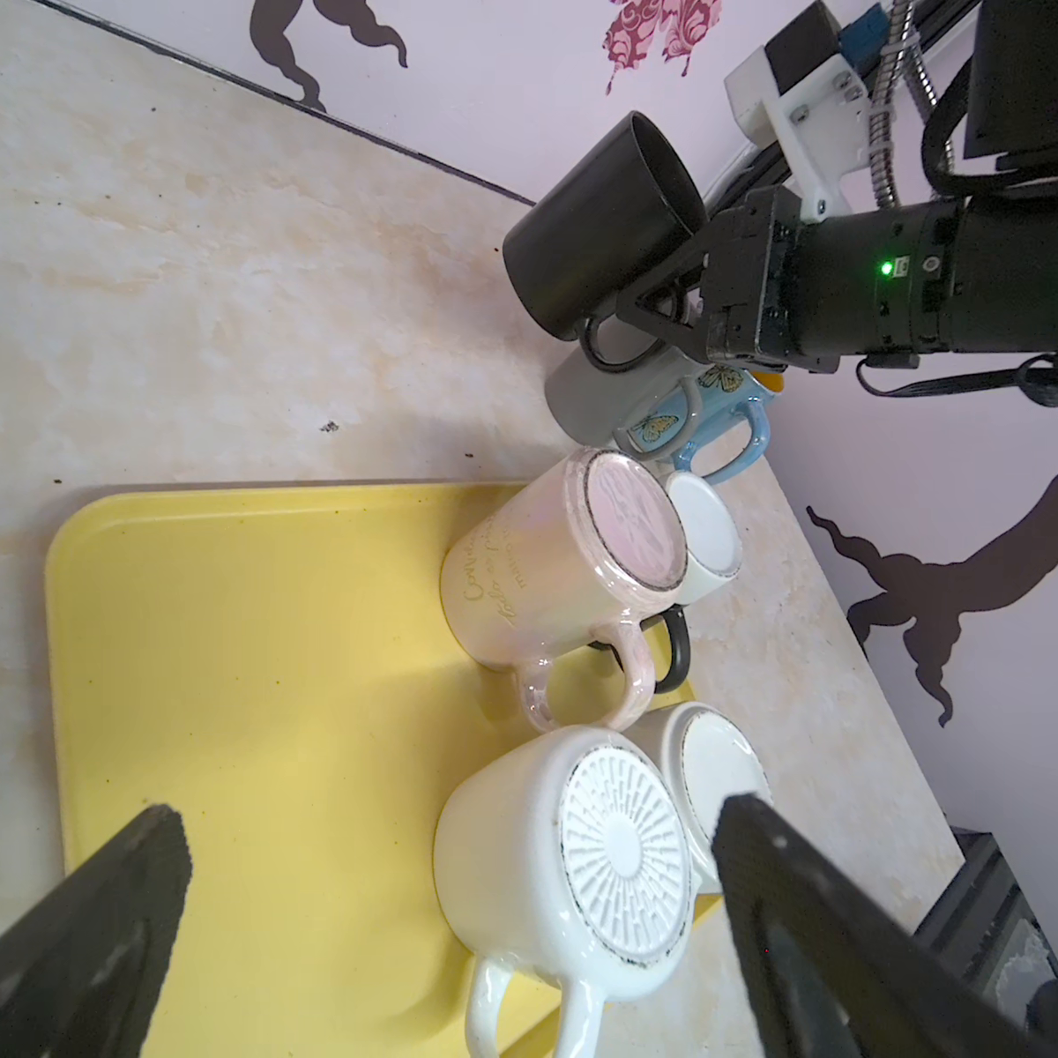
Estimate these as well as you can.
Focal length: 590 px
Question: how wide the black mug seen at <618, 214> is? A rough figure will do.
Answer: 0.07 metres

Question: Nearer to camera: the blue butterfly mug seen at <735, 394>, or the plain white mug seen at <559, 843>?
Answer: the plain white mug

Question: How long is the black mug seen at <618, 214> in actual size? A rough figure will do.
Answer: 0.12 metres

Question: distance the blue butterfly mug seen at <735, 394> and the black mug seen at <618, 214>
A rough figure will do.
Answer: 0.23 metres

